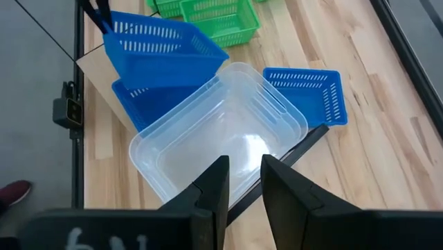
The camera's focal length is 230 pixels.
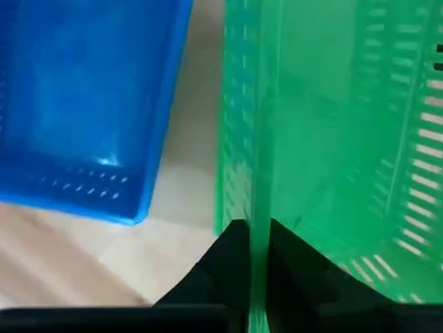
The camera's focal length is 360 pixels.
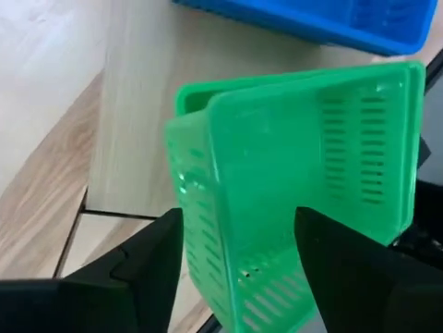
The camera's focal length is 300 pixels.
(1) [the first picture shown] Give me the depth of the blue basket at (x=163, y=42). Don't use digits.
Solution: thirty-seven centimetres
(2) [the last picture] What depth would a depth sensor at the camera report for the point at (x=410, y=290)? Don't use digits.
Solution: five centimetres
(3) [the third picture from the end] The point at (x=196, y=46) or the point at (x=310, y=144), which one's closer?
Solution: the point at (x=310, y=144)
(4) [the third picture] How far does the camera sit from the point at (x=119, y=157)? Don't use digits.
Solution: twenty-one centimetres
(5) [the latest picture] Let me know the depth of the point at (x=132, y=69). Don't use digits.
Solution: twenty centimetres
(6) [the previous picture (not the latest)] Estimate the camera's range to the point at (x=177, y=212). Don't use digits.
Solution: twenty-seven centimetres
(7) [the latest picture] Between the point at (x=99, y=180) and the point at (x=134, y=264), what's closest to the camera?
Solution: the point at (x=134, y=264)
